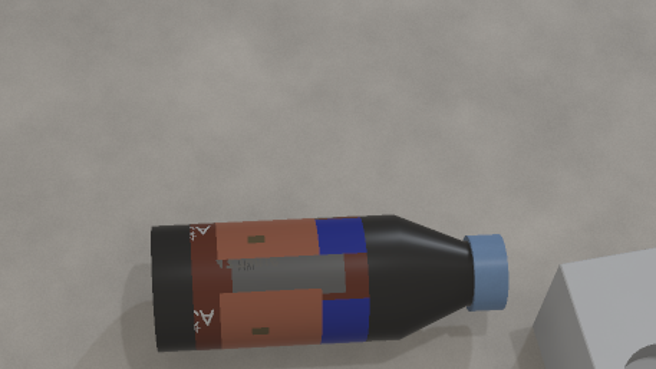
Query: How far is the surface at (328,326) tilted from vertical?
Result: 17°.
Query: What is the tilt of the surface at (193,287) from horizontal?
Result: 27°.
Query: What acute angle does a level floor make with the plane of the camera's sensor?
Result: 31°.
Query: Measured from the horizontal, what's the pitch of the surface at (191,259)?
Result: 2°.
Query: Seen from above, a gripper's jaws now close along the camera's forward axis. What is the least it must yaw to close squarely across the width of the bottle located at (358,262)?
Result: 5°.
